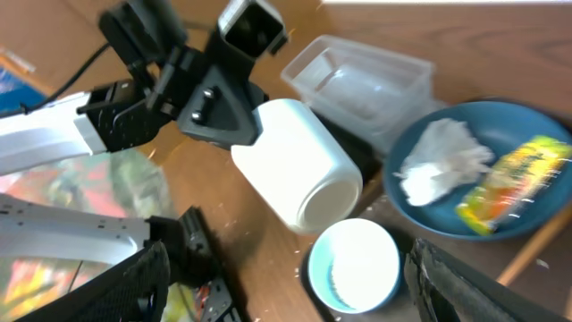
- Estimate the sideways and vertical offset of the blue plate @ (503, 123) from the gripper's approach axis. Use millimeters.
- Right 290 millimeters; down 44 millimeters
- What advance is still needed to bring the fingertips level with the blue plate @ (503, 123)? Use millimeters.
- Approx. 296 millimeters
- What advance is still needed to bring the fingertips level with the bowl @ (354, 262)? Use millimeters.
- Approx. 242 millimeters
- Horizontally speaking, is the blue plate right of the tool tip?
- Yes
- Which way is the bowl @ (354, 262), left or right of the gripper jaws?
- Right
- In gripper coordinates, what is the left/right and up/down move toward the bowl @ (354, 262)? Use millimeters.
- Right 99 millimeters; down 232 millimeters
